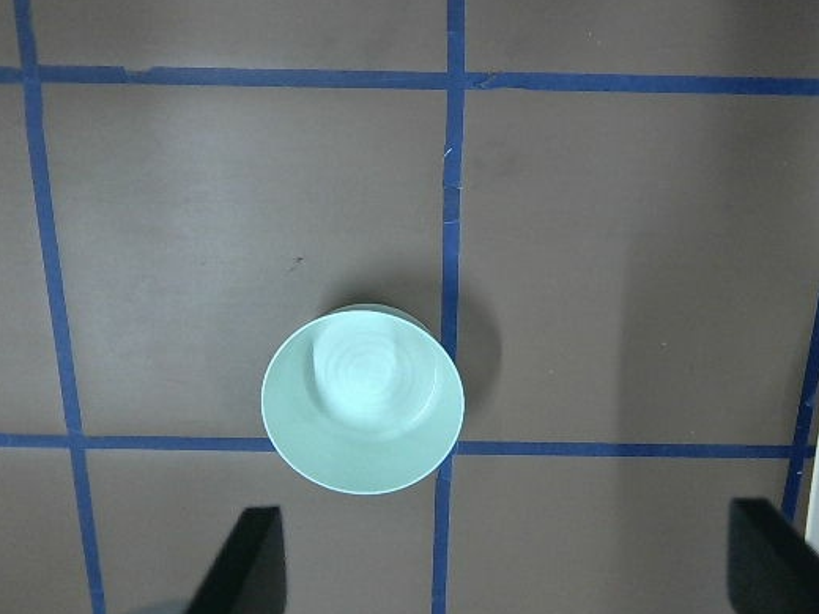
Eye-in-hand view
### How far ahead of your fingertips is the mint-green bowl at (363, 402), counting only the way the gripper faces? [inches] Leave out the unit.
12.0

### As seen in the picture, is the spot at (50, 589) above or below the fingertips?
below

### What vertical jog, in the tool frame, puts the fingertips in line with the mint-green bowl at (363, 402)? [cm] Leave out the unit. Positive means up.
-7.1

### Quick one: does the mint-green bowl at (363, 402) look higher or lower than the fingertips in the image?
higher

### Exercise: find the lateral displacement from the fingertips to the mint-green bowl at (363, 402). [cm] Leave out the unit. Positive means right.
-6.7

